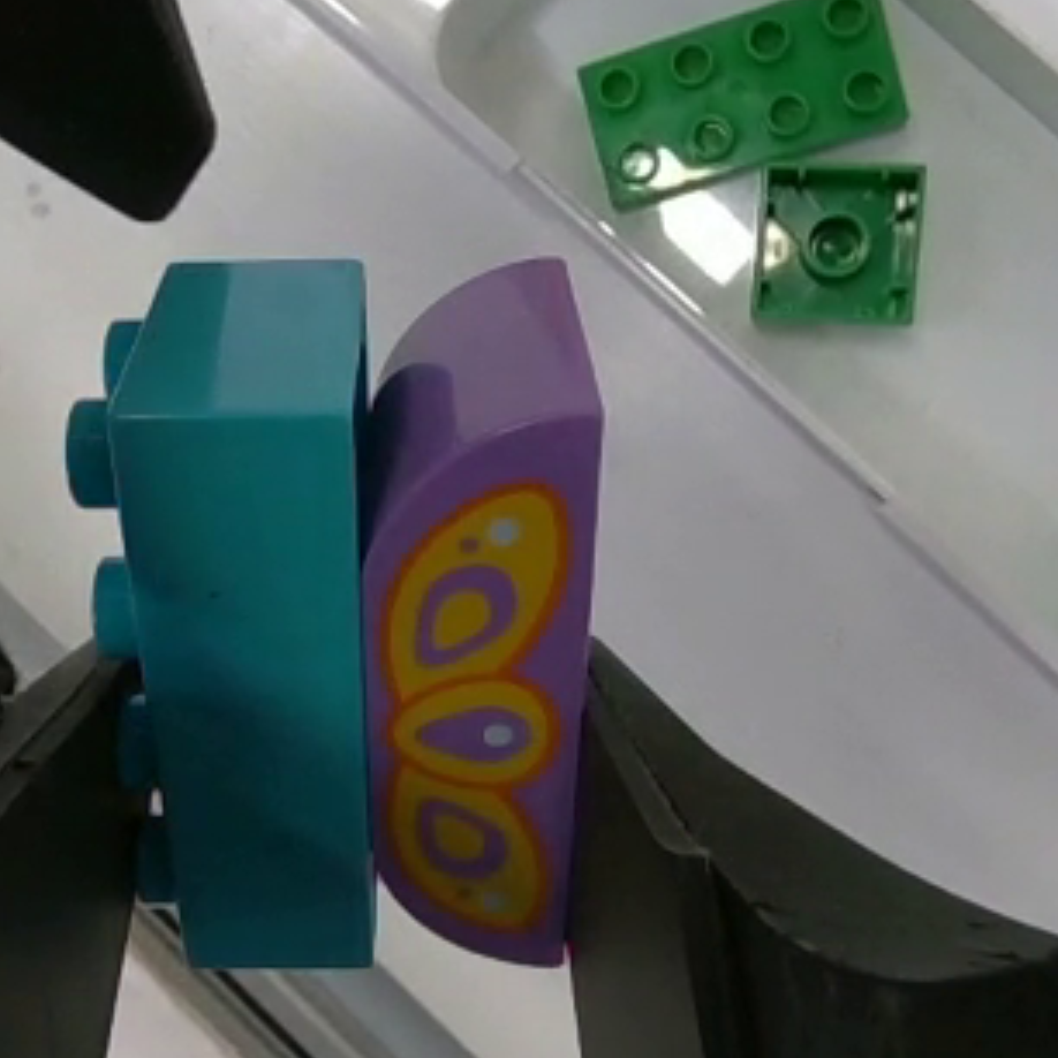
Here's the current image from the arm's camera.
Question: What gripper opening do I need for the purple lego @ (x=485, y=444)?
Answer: 1.8 centimetres

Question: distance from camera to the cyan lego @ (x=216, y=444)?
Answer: 10.4 centimetres

